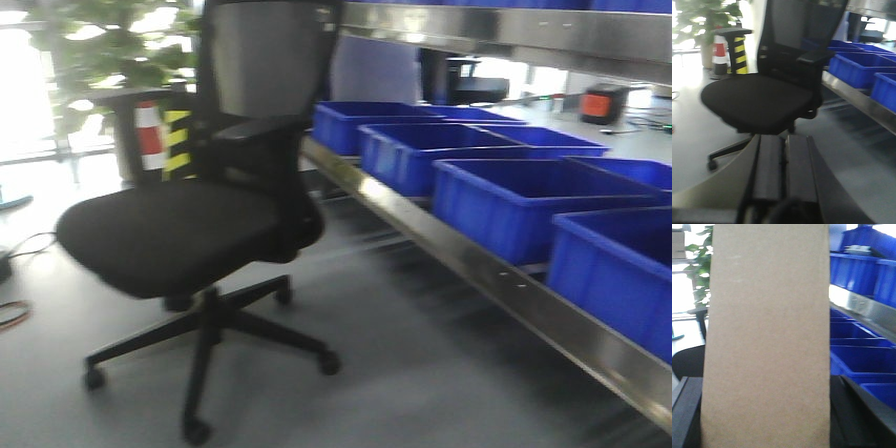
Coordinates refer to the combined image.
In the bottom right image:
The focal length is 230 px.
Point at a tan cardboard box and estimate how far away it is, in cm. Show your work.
Position in the image: (767, 317)
Edge pixels: (707, 336), (829, 336)
Size in pixels = 829 - 707 = 122 px
True size ~ 4.6 cm
Depth = focal length * true size / size in pixels = 230 * 4.6 / 122 = 8.7 cm
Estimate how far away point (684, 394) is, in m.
0.090
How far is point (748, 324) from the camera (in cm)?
8.9
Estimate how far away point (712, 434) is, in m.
0.083
